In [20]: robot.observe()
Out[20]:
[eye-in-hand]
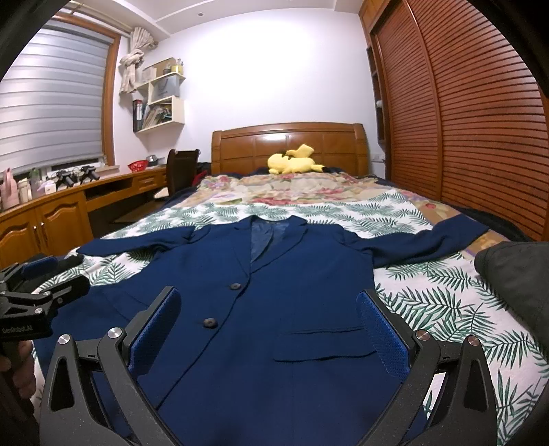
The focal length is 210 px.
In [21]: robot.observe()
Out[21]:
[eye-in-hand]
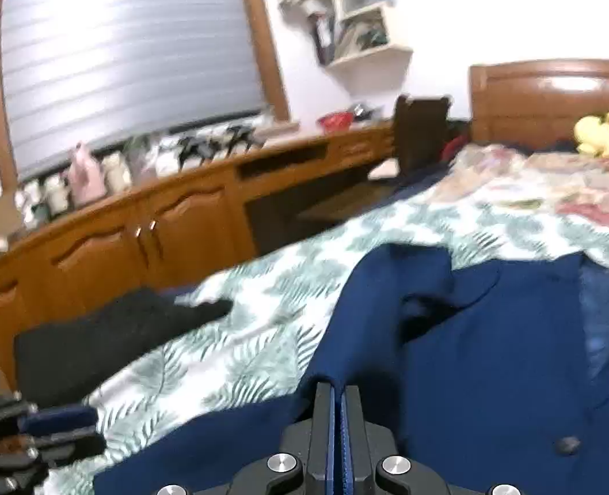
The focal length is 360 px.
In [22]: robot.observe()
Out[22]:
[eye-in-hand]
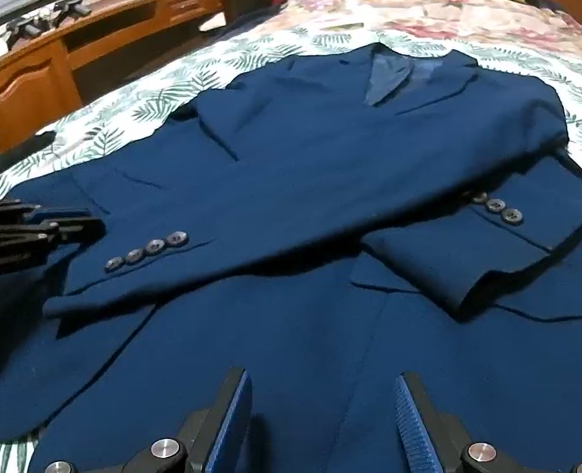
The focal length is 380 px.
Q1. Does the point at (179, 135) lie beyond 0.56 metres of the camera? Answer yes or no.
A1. No

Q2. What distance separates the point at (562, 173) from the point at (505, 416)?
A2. Around 0.22 metres

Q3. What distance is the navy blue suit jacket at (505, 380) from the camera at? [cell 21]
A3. Around 0.27 metres

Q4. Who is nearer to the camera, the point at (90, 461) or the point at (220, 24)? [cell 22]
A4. The point at (90, 461)

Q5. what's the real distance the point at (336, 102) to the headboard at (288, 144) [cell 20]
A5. Around 0.66 metres

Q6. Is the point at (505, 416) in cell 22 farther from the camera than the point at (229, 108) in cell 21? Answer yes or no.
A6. No

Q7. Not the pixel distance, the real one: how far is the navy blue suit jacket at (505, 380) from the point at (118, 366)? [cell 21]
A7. Around 0.45 metres

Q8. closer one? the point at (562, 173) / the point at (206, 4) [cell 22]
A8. The point at (562, 173)

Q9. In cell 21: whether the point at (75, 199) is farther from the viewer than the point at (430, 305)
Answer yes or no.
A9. Yes

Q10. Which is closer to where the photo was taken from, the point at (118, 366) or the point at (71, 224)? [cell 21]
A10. The point at (118, 366)

